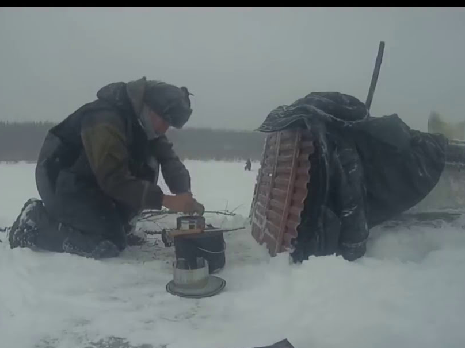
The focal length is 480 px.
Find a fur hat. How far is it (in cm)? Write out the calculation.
Location: (169, 102)
Opposite edges: (146, 83), (188, 118)
Apparent span = sqrt((188 - 146)**2 + (118 - 83)**2) = 55 px
Actual span ~ 29.7 cm
Depth = focal length * actual span / apparent span = 480 * 29.7 / 55 = 259.2 cm
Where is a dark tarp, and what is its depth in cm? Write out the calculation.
Location: (356, 171)
Opposite edges: (346, 258), (363, 104)
Apparent span = sqrt((363 - 346)**2 + (258 - 104)**2) = 155 px
Actual span ~ 89.8 cm
Depth = focal length * actual span / apparent span = 480 * 89.8 / 155 = 278.1 cm
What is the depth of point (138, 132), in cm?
283.8
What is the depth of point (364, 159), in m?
2.854
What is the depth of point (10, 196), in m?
3.147
